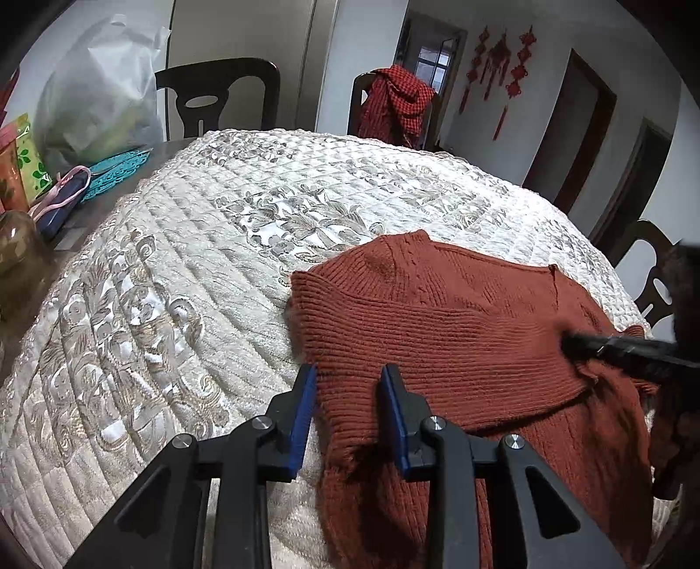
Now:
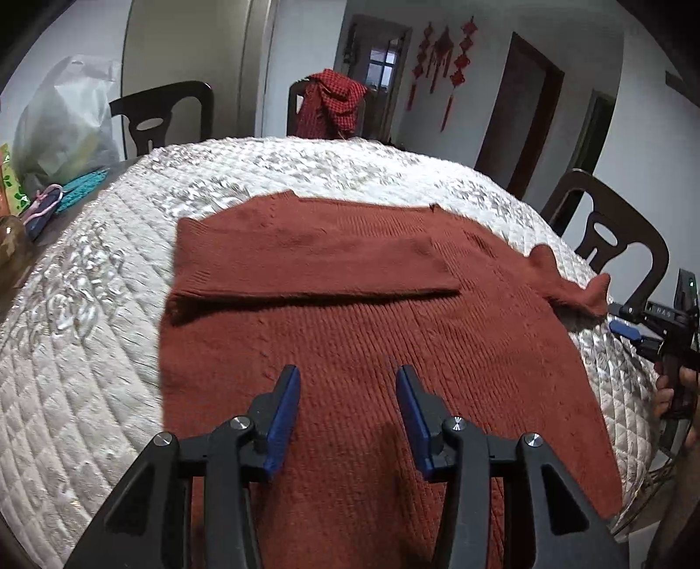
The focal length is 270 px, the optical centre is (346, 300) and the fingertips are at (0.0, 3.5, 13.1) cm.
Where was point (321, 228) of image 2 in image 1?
[474, 301]
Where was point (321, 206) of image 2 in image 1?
[461, 261]
